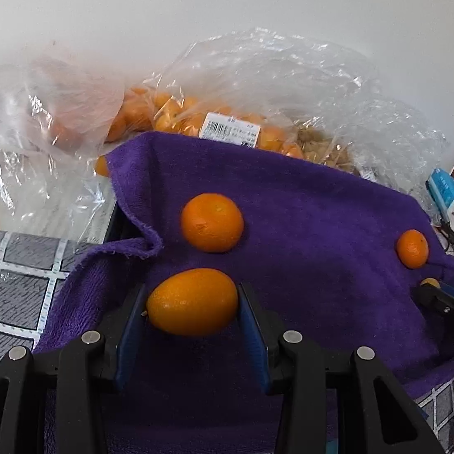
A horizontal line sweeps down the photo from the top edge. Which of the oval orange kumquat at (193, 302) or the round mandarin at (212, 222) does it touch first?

The round mandarin

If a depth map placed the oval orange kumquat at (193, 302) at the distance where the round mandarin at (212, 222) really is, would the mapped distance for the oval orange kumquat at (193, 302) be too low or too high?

Too high

